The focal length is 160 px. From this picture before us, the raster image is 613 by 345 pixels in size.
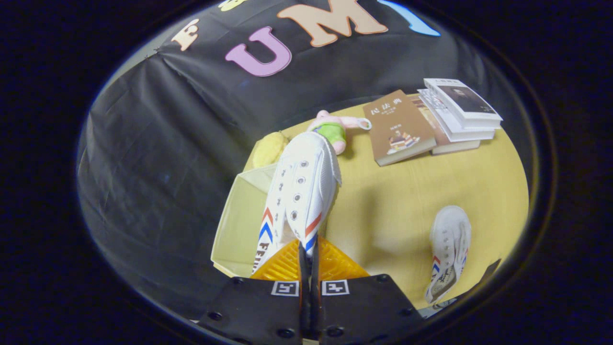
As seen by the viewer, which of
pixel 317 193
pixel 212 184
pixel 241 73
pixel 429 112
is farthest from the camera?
pixel 212 184

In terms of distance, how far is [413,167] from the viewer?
0.33 metres

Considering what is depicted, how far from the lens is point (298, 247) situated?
0.394ft

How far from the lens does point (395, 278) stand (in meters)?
0.22

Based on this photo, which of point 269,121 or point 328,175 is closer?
point 328,175

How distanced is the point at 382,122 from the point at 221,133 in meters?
0.88

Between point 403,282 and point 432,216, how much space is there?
0.570 ft

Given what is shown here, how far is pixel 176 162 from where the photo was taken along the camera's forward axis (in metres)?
0.59

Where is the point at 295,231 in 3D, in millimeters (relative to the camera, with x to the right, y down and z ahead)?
(-13, 53, 129)

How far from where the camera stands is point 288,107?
76.3cm

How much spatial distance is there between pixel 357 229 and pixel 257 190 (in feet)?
0.99

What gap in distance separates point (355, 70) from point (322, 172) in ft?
2.24

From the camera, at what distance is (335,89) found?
2.077 ft

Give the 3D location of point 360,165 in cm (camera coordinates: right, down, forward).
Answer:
(14.0, -4.1, 41.6)

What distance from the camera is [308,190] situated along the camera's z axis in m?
0.13

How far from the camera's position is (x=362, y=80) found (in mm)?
553

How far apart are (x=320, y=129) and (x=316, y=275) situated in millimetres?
410

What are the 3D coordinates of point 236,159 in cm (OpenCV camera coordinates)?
(-47.0, -13.8, 92.2)

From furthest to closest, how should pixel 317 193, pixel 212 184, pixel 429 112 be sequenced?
pixel 212 184
pixel 429 112
pixel 317 193

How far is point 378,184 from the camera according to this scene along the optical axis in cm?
36.5

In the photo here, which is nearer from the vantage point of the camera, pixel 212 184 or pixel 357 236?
pixel 357 236

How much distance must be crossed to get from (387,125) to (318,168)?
0.35 m

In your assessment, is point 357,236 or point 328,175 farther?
point 357,236
